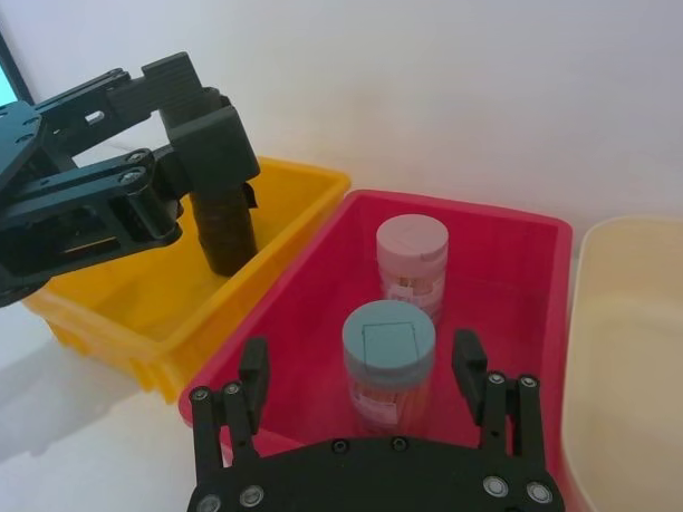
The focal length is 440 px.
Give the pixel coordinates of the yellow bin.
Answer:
[310, 192]

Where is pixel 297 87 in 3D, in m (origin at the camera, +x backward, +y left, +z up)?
(-0.457, 0.046, 0.176)

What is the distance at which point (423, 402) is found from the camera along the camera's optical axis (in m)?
0.244

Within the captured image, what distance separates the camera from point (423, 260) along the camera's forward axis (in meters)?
0.290

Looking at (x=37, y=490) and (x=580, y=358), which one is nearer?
(x=37, y=490)

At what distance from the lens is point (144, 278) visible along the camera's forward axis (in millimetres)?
422

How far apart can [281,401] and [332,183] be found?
0.662 feet

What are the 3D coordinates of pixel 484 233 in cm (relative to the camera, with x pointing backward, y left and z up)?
(-35.0, -11.5, 1.8)

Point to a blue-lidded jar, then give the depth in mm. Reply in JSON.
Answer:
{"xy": [390, 335], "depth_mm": 231}

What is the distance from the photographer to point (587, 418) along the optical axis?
274 millimetres

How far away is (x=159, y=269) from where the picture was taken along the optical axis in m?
0.432

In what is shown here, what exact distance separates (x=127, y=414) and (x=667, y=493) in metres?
0.335

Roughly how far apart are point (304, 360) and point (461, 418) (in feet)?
0.386

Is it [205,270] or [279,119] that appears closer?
[205,270]

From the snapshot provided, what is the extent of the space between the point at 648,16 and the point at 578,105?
6.9 cm

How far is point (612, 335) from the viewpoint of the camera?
32.2cm

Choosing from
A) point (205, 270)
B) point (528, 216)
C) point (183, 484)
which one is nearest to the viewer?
point (183, 484)

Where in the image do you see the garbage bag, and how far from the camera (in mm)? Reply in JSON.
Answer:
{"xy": [225, 232], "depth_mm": 381}

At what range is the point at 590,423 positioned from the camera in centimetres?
27.2

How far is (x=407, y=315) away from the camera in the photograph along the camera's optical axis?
241 millimetres
